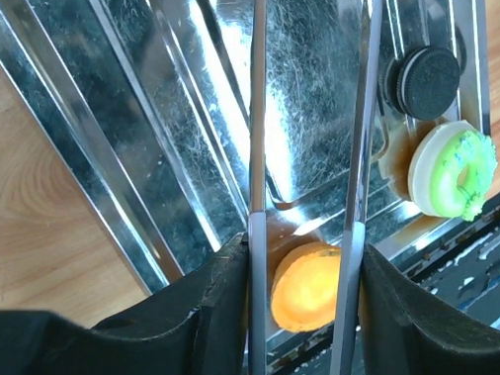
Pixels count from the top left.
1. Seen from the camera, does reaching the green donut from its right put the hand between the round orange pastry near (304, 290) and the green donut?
no
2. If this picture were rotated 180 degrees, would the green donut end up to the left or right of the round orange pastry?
left
